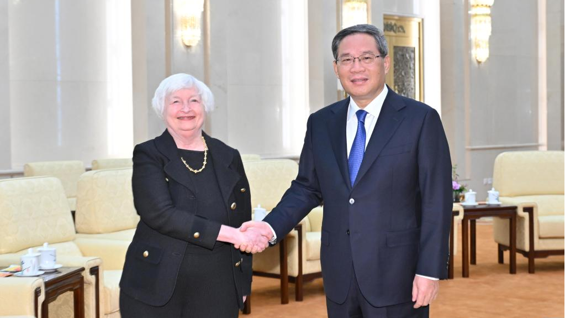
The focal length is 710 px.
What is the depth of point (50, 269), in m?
3.85
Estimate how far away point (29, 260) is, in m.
3.73
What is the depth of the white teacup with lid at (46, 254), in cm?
387.7
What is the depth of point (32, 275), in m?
3.72
